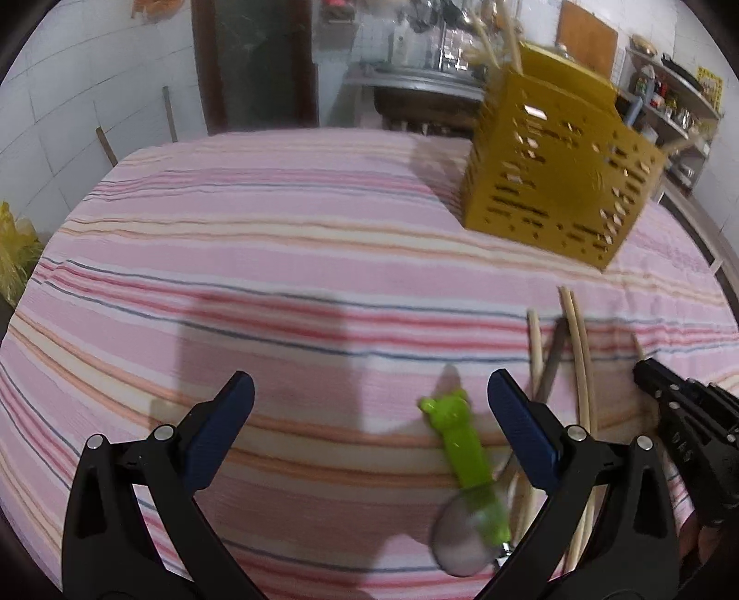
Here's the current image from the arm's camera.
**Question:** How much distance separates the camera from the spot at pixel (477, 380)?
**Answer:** Approx. 13.6cm

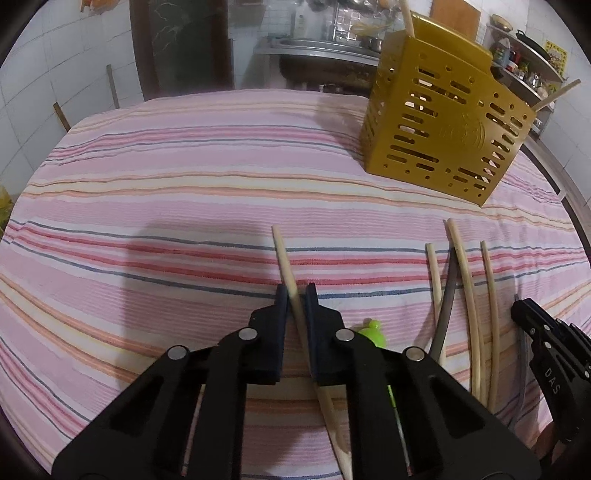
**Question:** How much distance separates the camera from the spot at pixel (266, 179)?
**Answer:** Approx. 17.5cm

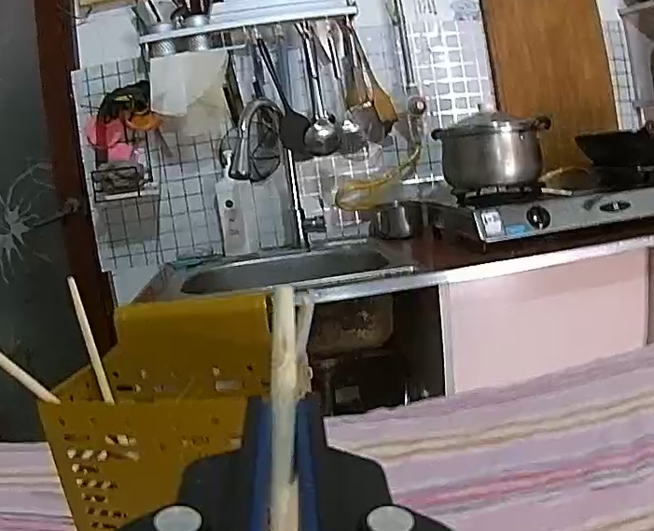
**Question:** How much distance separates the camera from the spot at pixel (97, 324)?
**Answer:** Approx. 162.2cm

